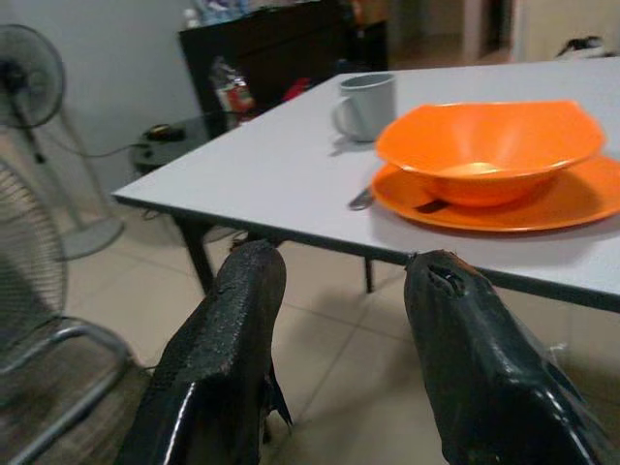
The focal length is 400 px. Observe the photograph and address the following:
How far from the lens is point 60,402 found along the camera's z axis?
58.0cm

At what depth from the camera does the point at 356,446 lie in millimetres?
845

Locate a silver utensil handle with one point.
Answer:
(361,199)

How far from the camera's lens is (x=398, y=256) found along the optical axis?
1.141ft

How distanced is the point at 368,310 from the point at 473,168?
0.81 m

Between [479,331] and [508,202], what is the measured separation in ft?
1.09

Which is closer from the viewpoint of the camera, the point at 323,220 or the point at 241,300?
the point at 241,300

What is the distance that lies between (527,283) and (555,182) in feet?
0.44

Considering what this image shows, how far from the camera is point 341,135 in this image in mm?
612

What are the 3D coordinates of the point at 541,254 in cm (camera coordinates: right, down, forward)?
(17.9, 1.8, 31.0)

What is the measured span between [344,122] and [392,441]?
2.192 ft

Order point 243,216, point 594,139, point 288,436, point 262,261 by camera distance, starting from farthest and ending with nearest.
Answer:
point 288,436 → point 243,216 → point 594,139 → point 262,261

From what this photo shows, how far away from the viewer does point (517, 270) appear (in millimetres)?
301

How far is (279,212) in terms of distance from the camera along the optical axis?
0.45m

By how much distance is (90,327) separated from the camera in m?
0.70

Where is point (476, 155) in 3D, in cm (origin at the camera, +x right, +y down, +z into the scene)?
(17.4, -8.1, 42.1)

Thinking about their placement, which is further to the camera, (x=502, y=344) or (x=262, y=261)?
(x=262, y=261)

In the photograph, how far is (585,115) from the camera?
361 millimetres
